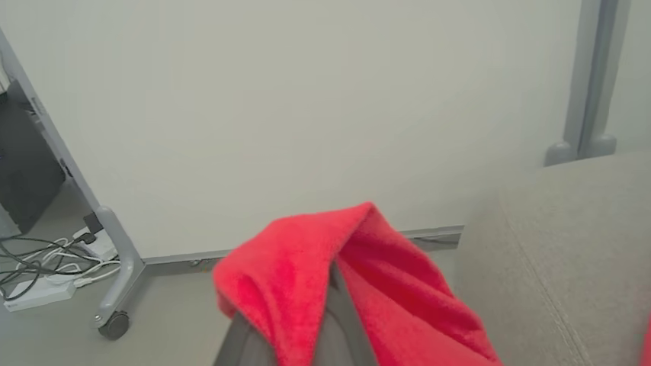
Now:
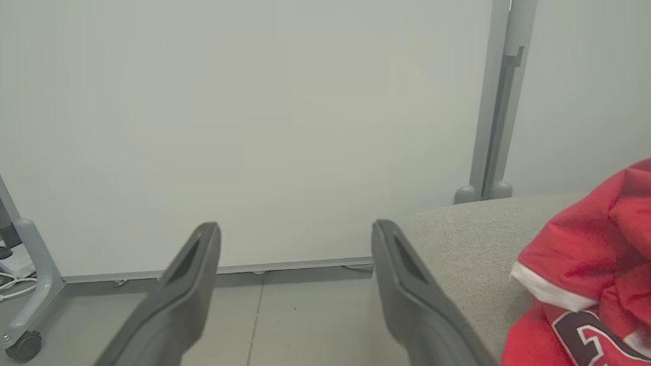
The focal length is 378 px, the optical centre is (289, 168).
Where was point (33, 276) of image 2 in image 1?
[116, 259]
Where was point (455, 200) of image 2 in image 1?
[546, 160]
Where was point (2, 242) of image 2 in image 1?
[87, 229]
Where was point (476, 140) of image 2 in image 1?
[570, 91]
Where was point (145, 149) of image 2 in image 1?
[207, 131]
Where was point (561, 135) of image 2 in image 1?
out of view
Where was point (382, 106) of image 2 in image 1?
[456, 62]
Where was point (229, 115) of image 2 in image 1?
[287, 88]
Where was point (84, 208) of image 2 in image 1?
[155, 193]
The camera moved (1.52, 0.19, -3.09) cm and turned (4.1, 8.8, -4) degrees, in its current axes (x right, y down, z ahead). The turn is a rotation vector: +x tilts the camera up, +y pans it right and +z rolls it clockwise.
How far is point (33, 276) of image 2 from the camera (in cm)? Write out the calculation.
Same point in image 1: (116, 259)
Lens distortion: small
With the camera's turn undone = (116, 259) rotated by (-4.1, -8.8, 4) degrees = (27, 282)
Shift in x = 27 − 33 = -6 px, too small to triangulate
Depth by eye ≈ 100.5 cm
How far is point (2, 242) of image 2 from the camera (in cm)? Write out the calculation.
Same point in image 1: (87, 229)
Lens distortion: small
With the camera's turn undone = (87, 229) rotated by (-4.1, -8.8, 4) degrees = (-4, 247)
Shift in x = -4 − 2 = -6 px, too small to triangulate
Depth by eye ≈ 110.9 cm
